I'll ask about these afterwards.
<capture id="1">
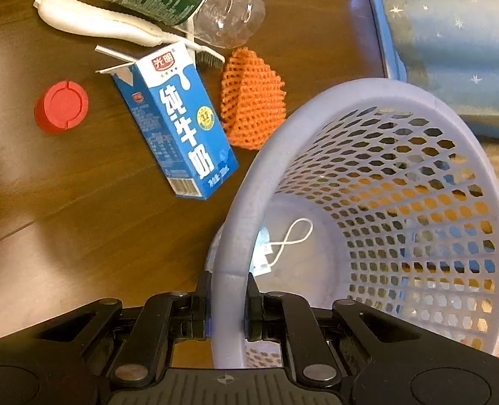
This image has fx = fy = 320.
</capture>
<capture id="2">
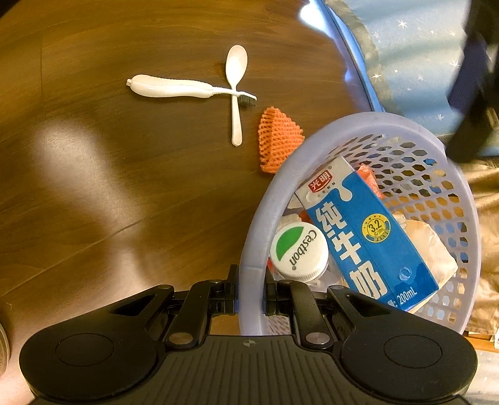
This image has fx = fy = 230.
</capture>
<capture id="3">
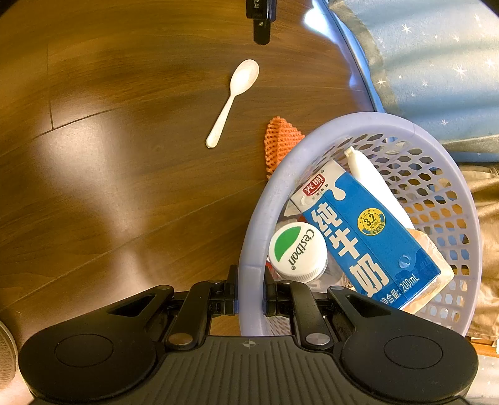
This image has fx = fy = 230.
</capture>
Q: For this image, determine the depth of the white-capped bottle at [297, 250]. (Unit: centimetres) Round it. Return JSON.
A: {"answer_cm": 11}
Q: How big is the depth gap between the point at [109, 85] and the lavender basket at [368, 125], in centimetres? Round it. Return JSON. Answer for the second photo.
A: {"answer_cm": 8}
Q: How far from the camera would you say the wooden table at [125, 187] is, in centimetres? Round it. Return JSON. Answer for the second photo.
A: {"answer_cm": 21}
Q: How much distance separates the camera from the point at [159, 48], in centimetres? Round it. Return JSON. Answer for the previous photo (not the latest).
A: {"answer_cm": 22}
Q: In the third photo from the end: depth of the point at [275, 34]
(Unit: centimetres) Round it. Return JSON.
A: {"answer_cm": 35}
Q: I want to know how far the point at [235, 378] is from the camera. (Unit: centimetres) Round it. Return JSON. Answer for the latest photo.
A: {"answer_cm": 4}
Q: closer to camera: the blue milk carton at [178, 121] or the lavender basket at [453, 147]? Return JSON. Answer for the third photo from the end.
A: {"answer": "lavender basket"}
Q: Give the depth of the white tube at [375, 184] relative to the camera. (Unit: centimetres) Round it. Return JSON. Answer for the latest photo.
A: {"answer_cm": 14}
